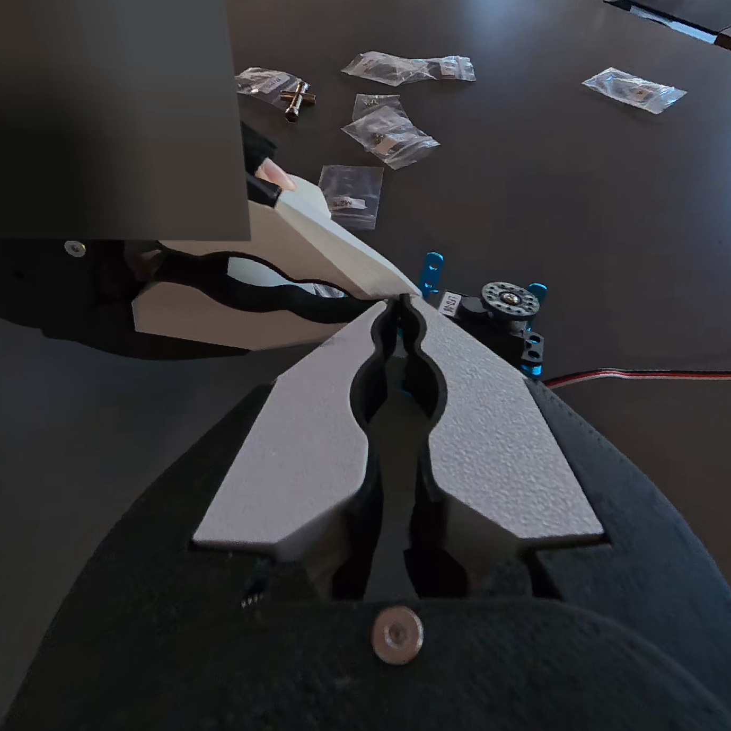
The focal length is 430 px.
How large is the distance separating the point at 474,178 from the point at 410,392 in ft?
0.522

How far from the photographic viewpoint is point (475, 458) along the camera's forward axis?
0.077m

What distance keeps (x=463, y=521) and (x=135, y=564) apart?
0.159 ft

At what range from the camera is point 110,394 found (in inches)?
8.47

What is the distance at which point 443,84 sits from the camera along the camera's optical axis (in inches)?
12.63

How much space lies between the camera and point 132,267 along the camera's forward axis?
0.525ft

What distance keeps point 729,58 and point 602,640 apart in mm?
453

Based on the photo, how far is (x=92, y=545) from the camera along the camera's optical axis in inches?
7.12

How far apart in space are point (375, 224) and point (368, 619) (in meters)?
0.228

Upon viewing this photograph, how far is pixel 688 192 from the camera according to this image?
0.233 meters

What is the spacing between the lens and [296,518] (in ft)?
0.231

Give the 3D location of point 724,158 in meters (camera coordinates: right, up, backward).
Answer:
(0.230, 0.132, -0.243)

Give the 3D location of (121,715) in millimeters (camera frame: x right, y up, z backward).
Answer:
(-24, -36, -49)

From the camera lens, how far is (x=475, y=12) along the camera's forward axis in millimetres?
377

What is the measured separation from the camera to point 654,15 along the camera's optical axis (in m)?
0.350

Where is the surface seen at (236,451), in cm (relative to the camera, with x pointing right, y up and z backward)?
(-2.3, -1.6, -8.3)

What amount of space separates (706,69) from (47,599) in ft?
1.660
